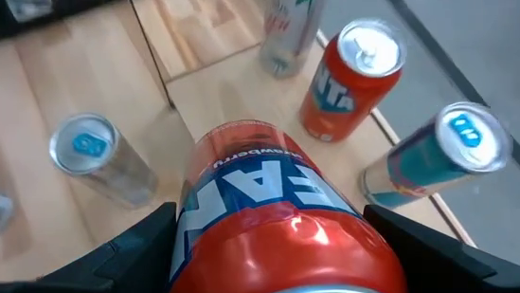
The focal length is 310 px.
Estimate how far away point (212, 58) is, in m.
0.42
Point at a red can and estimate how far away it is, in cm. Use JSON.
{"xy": [357, 75], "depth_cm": 23.5}
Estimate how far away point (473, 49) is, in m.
1.54
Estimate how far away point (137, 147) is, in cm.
37.8
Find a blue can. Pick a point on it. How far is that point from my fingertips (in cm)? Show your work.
Where the fingertips would meet: pixel (283, 219), depth ≈ 10.9 cm
Blue can: pixel (458, 148), depth ≈ 20.5 cm
Ahead = object depth − fingertip depth = 20.5 − 10.9 = 9.6 cm
Right of the fingertips ≈ 12.7 cm
Down from the fingertips ≈ -3.1 cm
Straight-line distance = √(ahead² + right² + down²) = √(9.6² + 12.7² + (-3.1)²) = 16.2 cm
